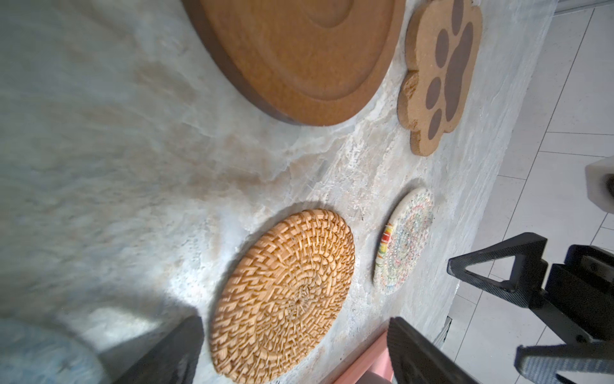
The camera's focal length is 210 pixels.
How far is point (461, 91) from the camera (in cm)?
20.2
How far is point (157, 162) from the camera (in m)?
0.072
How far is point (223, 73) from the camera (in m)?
0.077
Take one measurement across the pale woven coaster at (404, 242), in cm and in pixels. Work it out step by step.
Real size ≈ 10.4 cm
Edges: (379, 290), (427, 190)
Size in pixels = √((427 − 379)² + (290 − 190)²) = 111 px
